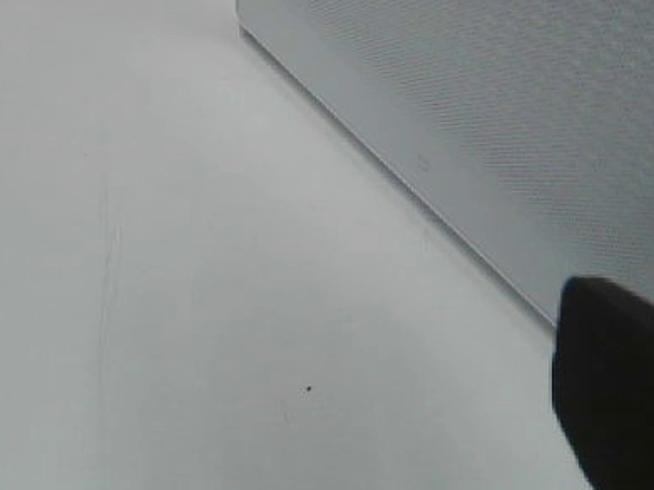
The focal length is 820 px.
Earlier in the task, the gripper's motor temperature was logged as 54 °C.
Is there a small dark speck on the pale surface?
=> Yes, there is a small dark speck on it.
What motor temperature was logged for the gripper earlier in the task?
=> The gripper's motor temperature was logged as 54 °C.
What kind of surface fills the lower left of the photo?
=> A plain, pale, lightly marked surface
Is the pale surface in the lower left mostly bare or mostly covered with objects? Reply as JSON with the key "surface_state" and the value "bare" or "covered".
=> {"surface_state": "bare"}
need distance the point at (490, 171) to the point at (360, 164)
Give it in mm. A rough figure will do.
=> 101 mm
